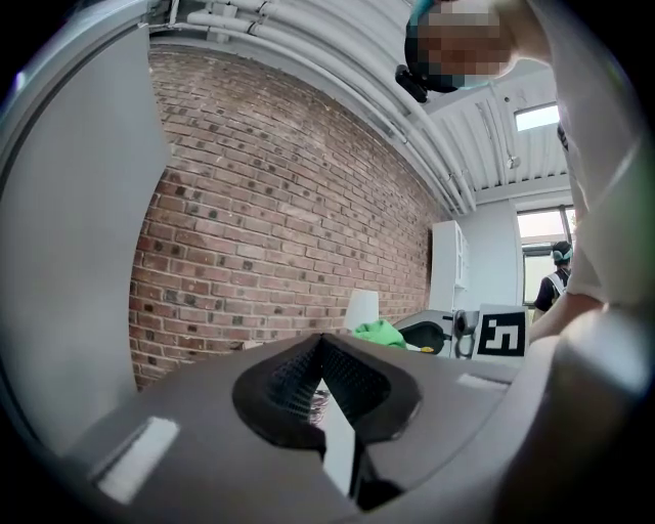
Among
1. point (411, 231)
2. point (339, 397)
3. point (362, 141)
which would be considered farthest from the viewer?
point (411, 231)

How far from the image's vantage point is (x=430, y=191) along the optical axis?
1.840 m

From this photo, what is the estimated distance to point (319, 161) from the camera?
0.820 m

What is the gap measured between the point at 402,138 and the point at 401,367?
6.042 feet

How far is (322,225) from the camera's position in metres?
0.816

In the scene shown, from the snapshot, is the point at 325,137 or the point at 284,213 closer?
the point at 284,213

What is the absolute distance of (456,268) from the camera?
1.344 metres

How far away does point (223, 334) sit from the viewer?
0.535 metres

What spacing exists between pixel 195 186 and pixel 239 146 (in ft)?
0.919

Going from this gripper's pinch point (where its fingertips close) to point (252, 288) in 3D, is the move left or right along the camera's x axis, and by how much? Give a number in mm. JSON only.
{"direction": "left", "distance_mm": 320}

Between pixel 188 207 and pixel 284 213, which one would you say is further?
pixel 284 213

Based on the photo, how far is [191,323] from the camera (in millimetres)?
470

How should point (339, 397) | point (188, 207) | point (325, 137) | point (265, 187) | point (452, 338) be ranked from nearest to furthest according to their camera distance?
point (339, 397) < point (452, 338) < point (188, 207) < point (265, 187) < point (325, 137)

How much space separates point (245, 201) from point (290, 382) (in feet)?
2.298

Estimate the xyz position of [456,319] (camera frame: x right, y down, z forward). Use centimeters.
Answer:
(17.5, 8.1, 16.3)

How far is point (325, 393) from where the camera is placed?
27.9 cm

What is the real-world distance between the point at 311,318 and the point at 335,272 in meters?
0.278

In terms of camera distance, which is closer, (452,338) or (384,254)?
(452,338)

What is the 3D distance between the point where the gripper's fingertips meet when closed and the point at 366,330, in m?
0.138

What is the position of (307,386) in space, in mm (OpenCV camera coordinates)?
(-13, 86, 87)

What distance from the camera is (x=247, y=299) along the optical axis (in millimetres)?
596

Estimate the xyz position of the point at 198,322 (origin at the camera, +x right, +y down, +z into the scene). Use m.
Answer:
(-0.507, 0.251, 0.484)

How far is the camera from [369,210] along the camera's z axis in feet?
3.413

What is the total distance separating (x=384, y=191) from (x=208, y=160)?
1.186m

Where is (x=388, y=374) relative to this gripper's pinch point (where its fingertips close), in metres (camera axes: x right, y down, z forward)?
(0.020, -0.002, -0.053)

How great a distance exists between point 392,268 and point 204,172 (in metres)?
1.310

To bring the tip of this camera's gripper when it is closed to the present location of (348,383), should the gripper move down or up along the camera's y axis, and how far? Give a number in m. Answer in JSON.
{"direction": "down", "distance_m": 0.020}
